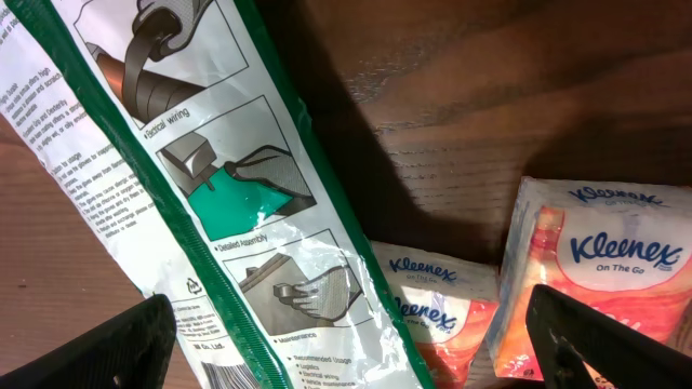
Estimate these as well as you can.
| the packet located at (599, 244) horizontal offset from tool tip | right 0.075 m |
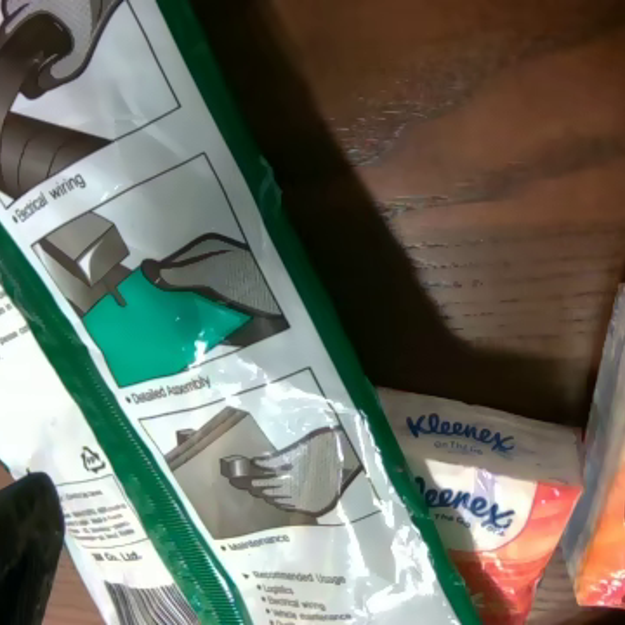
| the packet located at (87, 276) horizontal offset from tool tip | left 0.053 m |
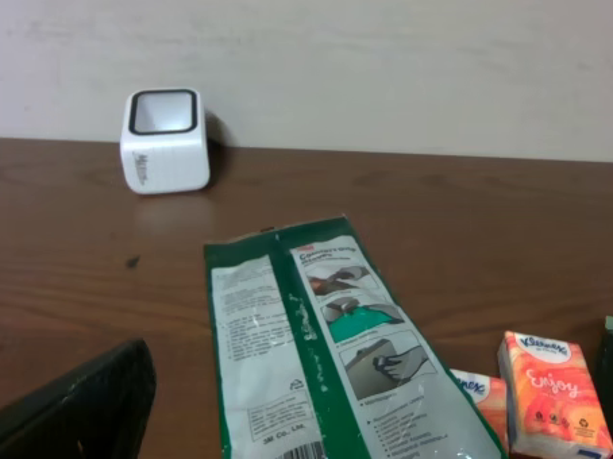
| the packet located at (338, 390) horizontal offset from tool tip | left 0.017 m |
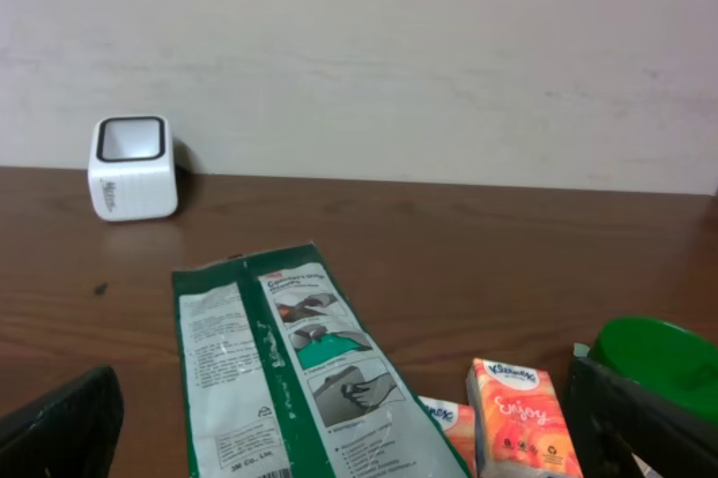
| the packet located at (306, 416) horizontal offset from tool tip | left 0.017 m |
